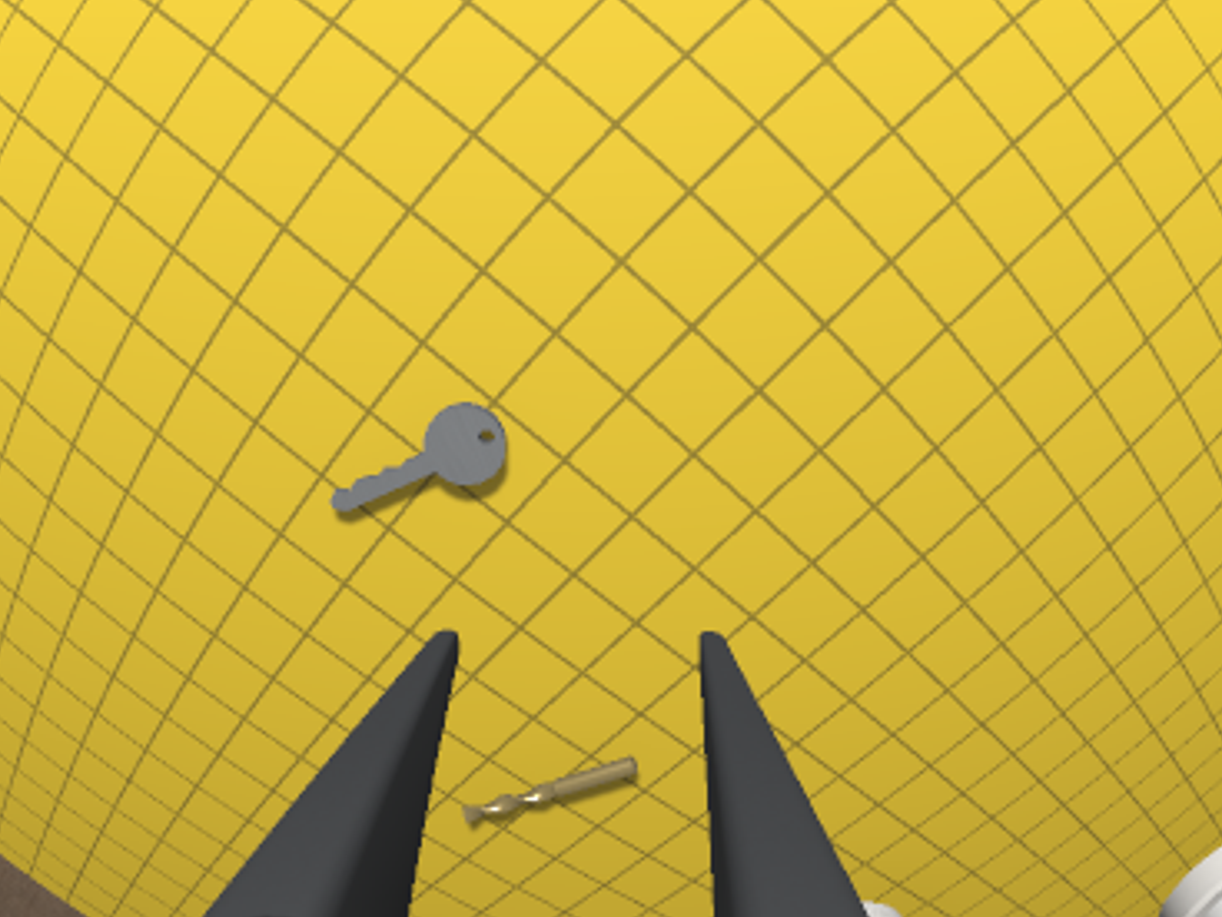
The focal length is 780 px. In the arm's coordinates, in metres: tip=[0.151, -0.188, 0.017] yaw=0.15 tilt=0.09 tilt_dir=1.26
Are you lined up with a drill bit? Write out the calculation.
Drill bit: pixel (556, 789)
Where the gripper would land: (593, 425)
Error right in the image ≈ -0.016 m
Error up in the image ≈ -0.122 m
Image right, in the arm's axes = (cos(yaw), sin(yaw)) = (cos(0.15), sin(0.15)) = (0.989, 0.149)
Image up, in the arm's axes = (-sin(yaw), cos(yaw)) = (-0.149, 0.989)
Move = error right · image right + error up · image up = -0.016 · (0.989, 0.149) + (-0.122) · (-0.149, 0.989) = (0.002, -0.123) m
Goal = tip + move = (0.151, -0.188) + (0.002, -0.123) = (0.153, -0.311) m
Length of the move = √(0.002² + (-0.123)²) = 0.123 m
Lined up (within 0.02 m)? 0.123 ≥ 0.02, so no
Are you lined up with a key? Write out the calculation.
Key: pixel (443, 456)
Where the gripper would land: (593, 425)
Error right in the image ≈ -0.039 m
Error up in the image ≈ -0.006 m
Image right, in the arm's axes = (cos(yaw), sin(yaw)) = (cos(0.15), sin(0.15)) = (0.989, 0.149)
Image up, in the arm's axes = (-sin(yaw), cos(yaw)) = (-0.149, 0.989)
Move = error right · image right + error up · image up = -0.039 · (0.989, 0.149) + (-0.006) · (-0.149, 0.989) = (-0.038, -0.012) m
Goal = tip + move = (0.151, -0.188) + (-0.038, -0.012) = (0.113, -0.200) m
Length of the move = √((-0.038)² + (-0.012)²) = 0.040 m
Lined up (within 0.02 m)? 0.040 ≥ 0.02, so no
